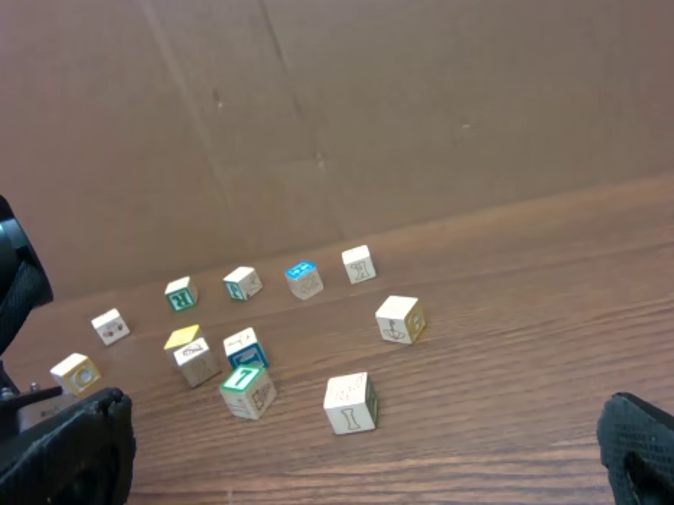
**Question:** Is the white block on the gripper's right or left side?
**Answer:** left

**Question:** Approach-axis distance from fingertips to the white block, please. I need it in cm. A rough figure will do. Don't use digits.
**Answer:** eighteen centimetres

